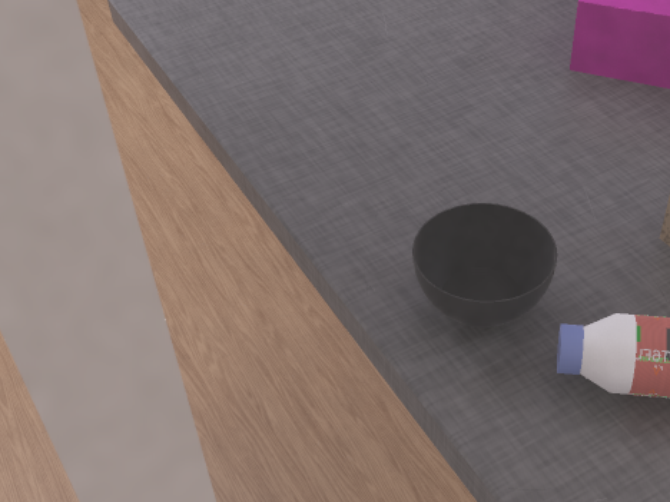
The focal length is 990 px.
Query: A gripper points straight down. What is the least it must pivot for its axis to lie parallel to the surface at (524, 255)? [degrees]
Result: Roughly 29°.
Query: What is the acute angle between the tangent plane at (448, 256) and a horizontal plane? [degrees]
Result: Roughly 56°.
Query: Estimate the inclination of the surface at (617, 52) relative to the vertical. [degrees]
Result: Roughly 0°.
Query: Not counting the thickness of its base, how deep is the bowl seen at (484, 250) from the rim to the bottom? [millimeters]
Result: Roughly 42 mm.
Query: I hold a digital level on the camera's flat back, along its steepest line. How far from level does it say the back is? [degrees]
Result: Roughly 47°.
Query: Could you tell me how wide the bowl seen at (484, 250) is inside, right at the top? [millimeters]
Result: Roughly 90 mm.
